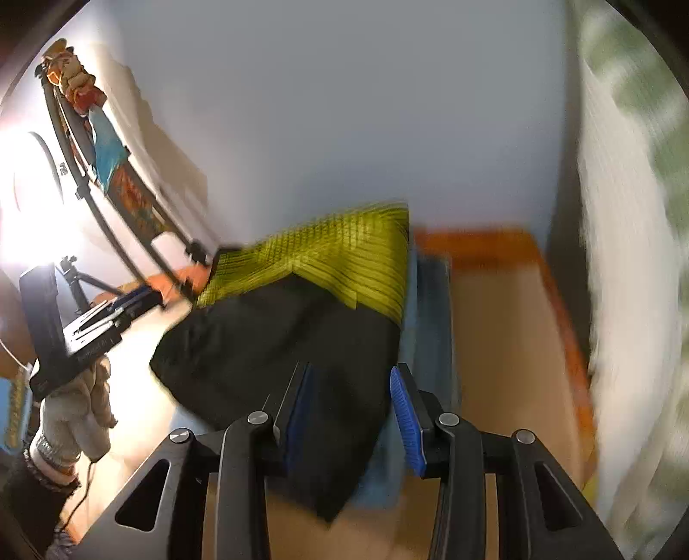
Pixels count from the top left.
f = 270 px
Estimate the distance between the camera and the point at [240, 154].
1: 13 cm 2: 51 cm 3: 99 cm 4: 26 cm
4: 26 cm
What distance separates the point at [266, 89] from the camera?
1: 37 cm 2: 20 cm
2: 20 cm
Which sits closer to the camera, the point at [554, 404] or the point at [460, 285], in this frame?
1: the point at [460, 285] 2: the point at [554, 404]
2: the point at [554, 404]
